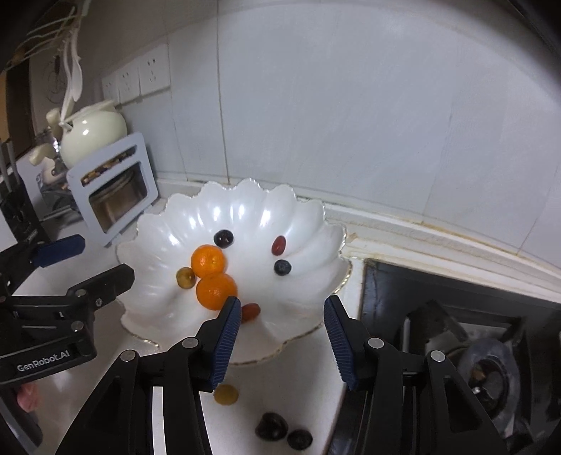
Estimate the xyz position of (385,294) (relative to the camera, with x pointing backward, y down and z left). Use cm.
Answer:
(-25.3, 8.5, -13.6)

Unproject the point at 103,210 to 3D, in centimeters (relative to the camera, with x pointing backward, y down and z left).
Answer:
(-31.8, -3.9, 33.7)

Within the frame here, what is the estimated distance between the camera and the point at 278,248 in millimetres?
300

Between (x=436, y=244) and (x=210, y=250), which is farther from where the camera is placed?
(x=436, y=244)

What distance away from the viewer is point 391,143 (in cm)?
25.7

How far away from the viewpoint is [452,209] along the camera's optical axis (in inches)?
10.59

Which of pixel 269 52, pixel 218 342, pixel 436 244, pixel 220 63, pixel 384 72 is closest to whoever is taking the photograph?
pixel 218 342

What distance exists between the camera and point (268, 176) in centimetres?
36.1

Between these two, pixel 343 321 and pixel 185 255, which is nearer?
pixel 343 321

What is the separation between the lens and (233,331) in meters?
0.096

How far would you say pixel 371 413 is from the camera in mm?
40

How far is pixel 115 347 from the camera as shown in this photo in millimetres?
186

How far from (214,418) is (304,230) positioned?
0.854 feet

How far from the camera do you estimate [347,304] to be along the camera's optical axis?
0.250 metres

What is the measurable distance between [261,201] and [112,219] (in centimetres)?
30.3

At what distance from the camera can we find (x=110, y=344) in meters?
0.187

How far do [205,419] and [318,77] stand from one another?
411mm

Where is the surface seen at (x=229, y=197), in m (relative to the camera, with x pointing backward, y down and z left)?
(-0.346, -0.048, 0.082)

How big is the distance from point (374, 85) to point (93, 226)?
487 mm

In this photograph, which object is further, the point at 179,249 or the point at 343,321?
the point at 179,249

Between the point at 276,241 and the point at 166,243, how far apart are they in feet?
0.532

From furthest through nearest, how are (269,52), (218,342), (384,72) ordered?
(269,52), (384,72), (218,342)

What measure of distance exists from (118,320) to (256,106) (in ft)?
1.183
